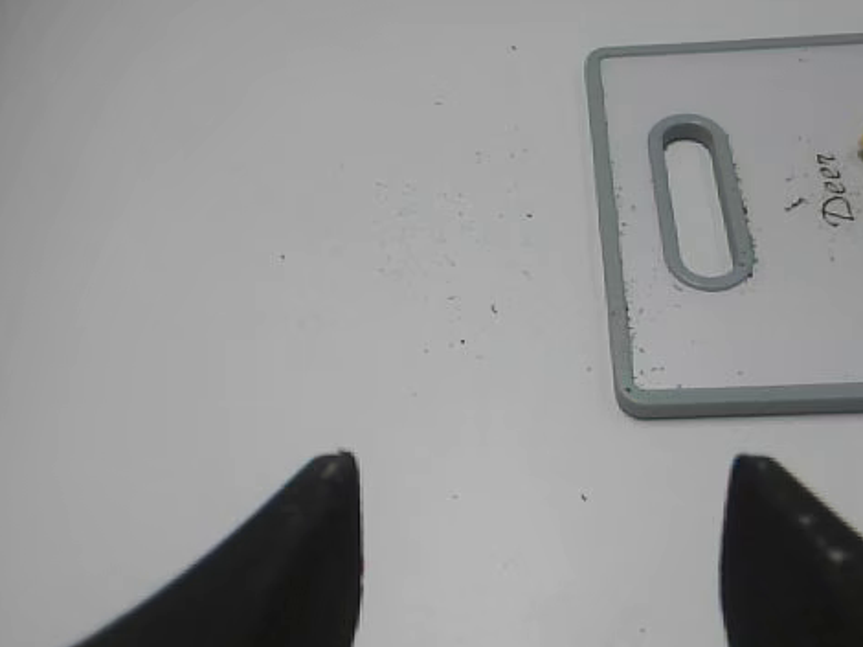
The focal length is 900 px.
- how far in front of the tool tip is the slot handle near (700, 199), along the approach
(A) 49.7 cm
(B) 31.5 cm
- (B) 31.5 cm
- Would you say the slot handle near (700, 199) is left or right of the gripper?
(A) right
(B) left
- (A) right
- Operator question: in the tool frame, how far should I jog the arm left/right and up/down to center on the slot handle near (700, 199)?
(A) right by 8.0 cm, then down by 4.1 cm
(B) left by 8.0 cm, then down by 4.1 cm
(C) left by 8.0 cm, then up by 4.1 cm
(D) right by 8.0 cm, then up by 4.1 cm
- (A) right by 8.0 cm, then down by 4.1 cm
